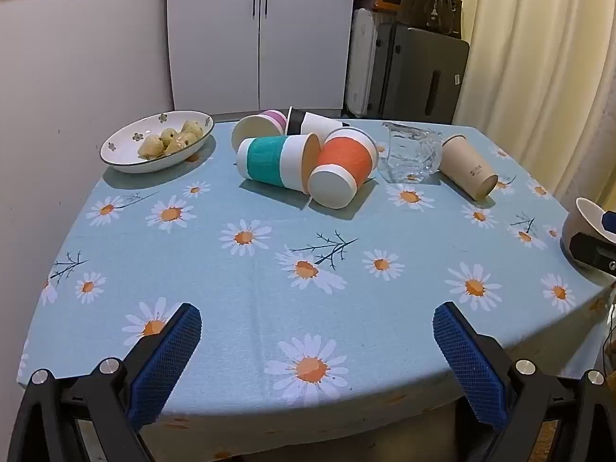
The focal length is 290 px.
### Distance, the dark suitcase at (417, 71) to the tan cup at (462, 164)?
A straight line from the dark suitcase at (417, 71) to the tan cup at (462, 164) would be 947 mm long.

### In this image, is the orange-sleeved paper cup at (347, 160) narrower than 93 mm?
Yes

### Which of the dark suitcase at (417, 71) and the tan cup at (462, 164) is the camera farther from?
When the dark suitcase at (417, 71) and the tan cup at (462, 164) are compared by camera distance, the farther is the dark suitcase.

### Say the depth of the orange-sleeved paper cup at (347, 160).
The orange-sleeved paper cup at (347, 160) appears at a camera distance of 323 mm.

